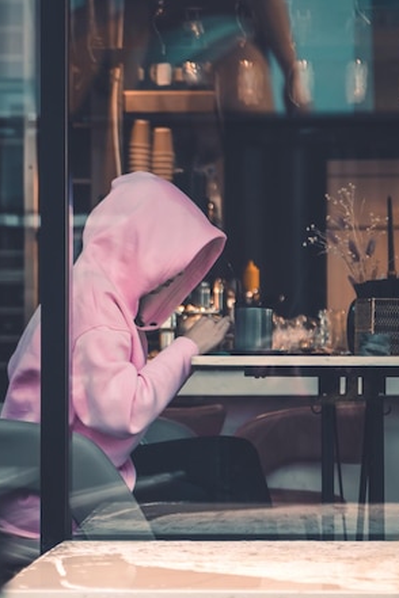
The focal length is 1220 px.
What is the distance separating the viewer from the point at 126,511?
3069 millimetres

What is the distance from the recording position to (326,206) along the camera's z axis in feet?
16.4

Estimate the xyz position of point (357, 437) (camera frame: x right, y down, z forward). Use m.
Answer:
(0.51, 0.45, 3.90)

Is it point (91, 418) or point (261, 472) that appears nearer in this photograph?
point (91, 418)

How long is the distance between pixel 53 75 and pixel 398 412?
185 centimetres

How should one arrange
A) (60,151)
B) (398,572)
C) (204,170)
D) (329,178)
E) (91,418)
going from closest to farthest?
(398,572), (60,151), (91,418), (204,170), (329,178)

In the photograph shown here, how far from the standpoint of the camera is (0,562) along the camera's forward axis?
4.03 feet

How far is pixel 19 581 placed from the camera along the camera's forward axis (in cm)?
186

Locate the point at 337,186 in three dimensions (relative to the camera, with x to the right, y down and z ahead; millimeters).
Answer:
(637, -521, 5632)

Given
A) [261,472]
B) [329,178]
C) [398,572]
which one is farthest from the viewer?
[329,178]

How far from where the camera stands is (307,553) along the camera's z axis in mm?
2161

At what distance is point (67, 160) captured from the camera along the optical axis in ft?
8.55

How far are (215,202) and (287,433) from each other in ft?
2.74

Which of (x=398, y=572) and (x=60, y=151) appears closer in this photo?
(x=398, y=572)

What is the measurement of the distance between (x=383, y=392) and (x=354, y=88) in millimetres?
2713

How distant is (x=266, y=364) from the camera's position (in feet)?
13.1

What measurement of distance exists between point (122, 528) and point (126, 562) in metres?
0.93

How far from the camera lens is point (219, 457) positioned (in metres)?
3.77

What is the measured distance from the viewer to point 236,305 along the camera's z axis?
4.04 meters

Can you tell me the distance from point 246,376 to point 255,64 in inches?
93.7

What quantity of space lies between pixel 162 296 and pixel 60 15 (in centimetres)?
111

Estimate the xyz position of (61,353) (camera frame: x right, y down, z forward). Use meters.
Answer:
(-0.30, 0.12, 2.65)

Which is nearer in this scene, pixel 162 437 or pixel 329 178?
pixel 162 437
